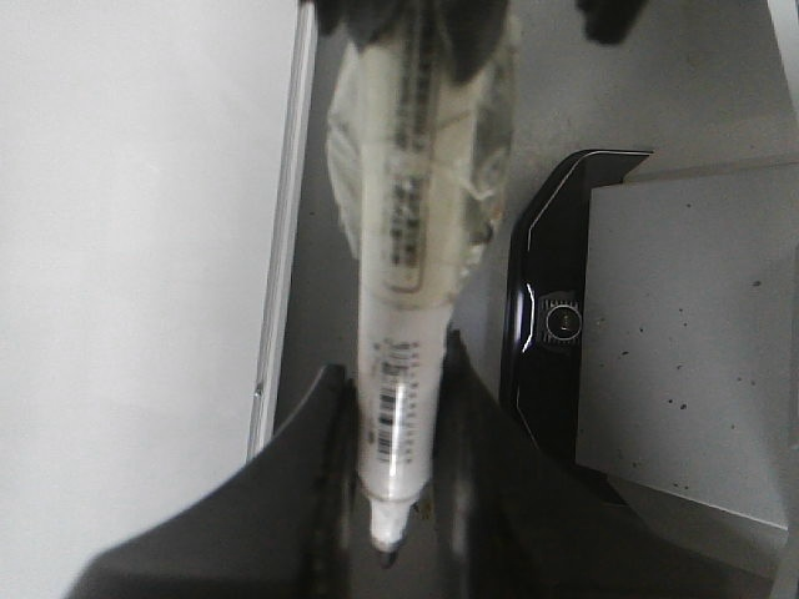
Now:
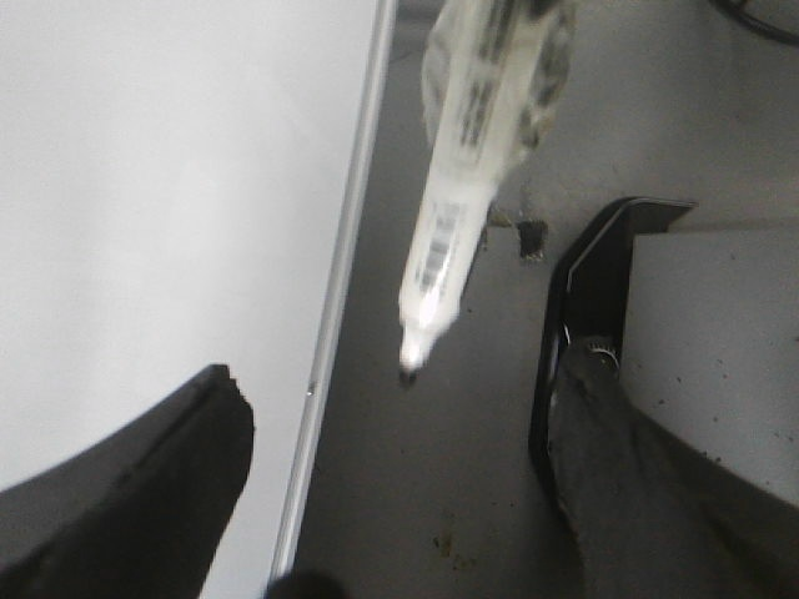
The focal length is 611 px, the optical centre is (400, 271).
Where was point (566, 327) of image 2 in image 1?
[528, 286]
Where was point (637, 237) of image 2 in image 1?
[593, 191]
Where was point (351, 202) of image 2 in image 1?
[290, 177]
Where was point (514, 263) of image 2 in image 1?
hidden
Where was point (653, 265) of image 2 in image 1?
[611, 218]
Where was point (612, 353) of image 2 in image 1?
[574, 308]
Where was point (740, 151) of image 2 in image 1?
[692, 96]
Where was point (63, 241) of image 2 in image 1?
out of view
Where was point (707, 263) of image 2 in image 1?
[664, 213]
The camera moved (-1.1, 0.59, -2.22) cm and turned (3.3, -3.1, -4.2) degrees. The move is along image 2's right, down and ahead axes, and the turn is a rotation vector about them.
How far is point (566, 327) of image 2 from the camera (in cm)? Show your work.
Match in image 1: (528, 286)
Lens distortion: small
Corrected for the turn = (528, 286) rotated by (-3.3, 3.1, 4.2) degrees = (561, 332)
Parallax in x = 561 − 566 = -5 px, too small to triangulate
Depth ≈ 95.8 cm
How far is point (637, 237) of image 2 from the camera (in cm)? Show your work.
Match in image 1: (593, 191)
Lens distortion: small
Corrected for the turn = (593, 191) rotated by (-3.3, 3.1, 4.2) degrees = (633, 241)
Parallax in x = 633 − 637 = -4 px, too small to triangulate
Depth ≈ 85.7 cm
